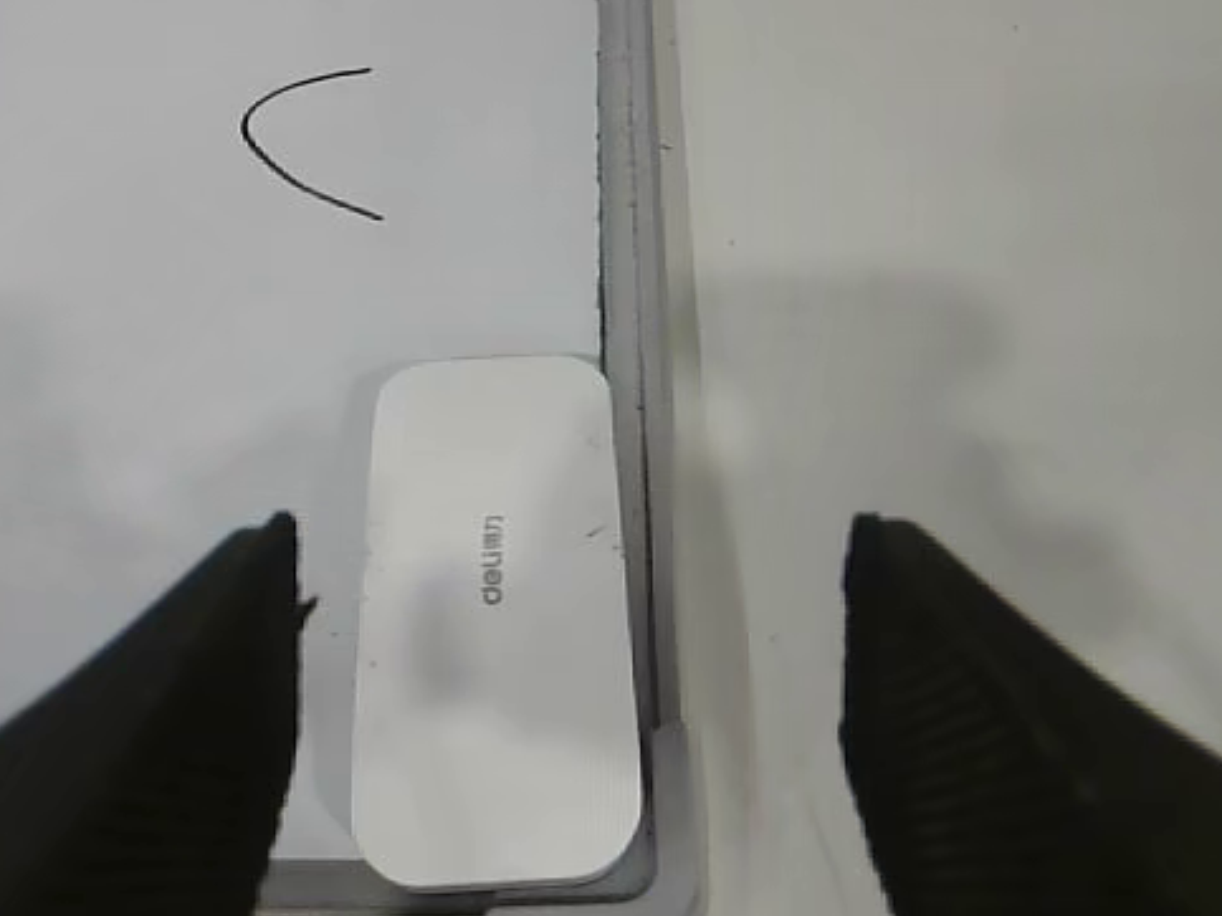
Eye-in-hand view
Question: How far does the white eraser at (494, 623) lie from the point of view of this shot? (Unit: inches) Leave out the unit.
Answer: 11.0

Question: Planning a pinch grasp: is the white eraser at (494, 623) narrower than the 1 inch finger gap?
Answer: No

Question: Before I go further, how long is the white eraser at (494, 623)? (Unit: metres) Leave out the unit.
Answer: 0.132

